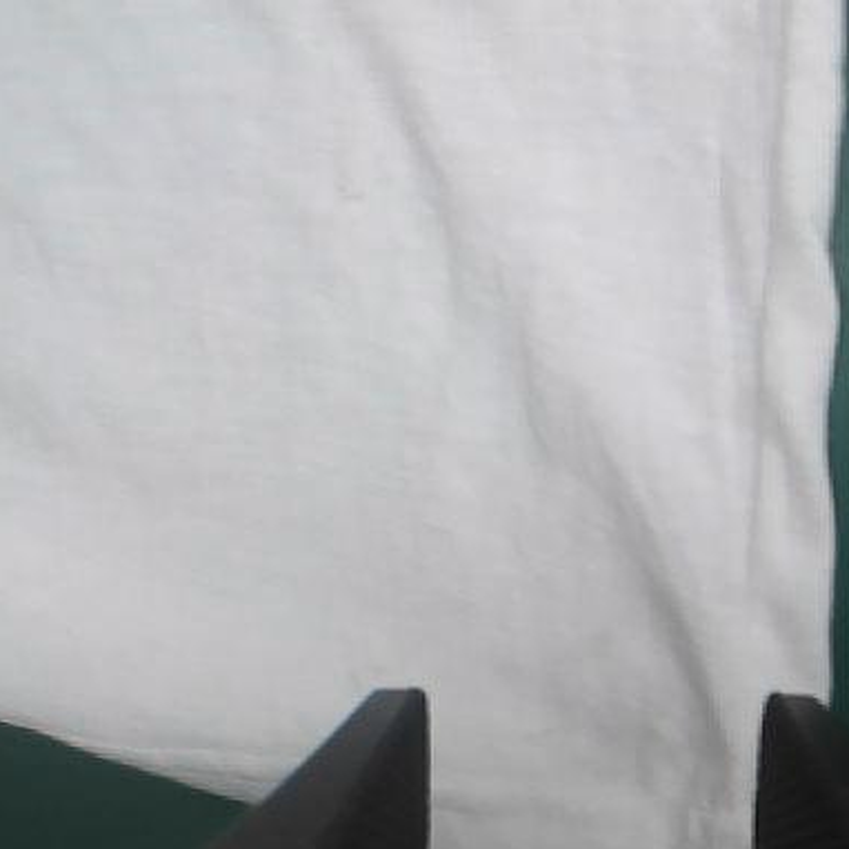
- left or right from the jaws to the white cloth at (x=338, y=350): left
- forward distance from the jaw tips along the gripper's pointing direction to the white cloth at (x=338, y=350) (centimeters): 9.1
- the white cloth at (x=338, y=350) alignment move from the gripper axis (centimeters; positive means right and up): [-4.5, 2.5]
